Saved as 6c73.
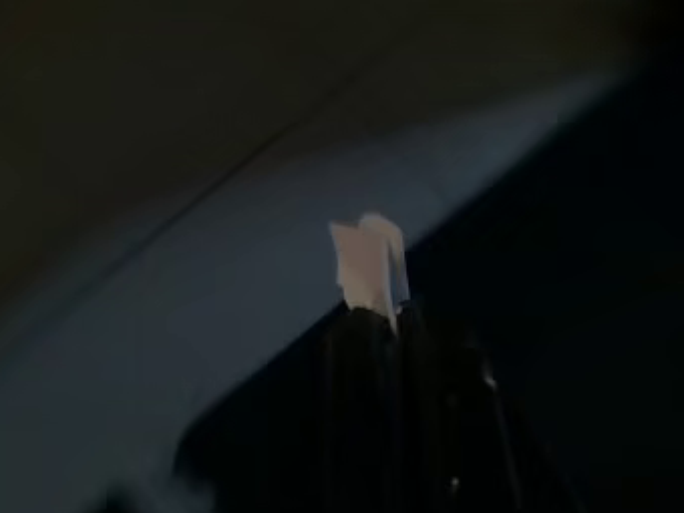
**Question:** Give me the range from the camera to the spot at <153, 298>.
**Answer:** 0.794 m

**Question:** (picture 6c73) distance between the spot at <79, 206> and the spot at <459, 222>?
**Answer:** 0.387 m

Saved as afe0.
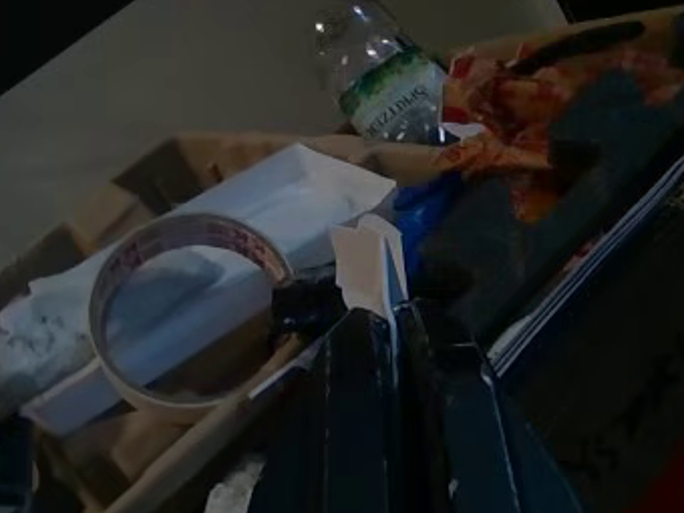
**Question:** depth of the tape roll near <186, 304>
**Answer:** 0.326 m

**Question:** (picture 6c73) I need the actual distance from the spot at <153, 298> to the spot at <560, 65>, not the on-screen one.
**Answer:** 0.465 m

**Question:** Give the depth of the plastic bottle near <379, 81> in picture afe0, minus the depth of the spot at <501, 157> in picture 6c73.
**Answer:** -0.308 m

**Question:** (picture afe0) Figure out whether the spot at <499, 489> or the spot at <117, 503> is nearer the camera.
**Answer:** The spot at <499, 489>

